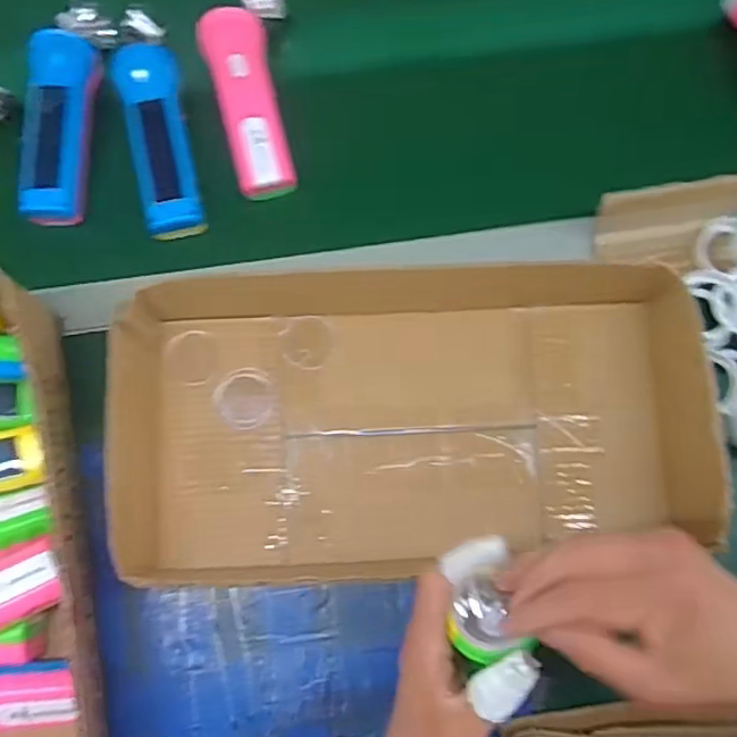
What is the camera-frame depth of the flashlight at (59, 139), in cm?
56.9
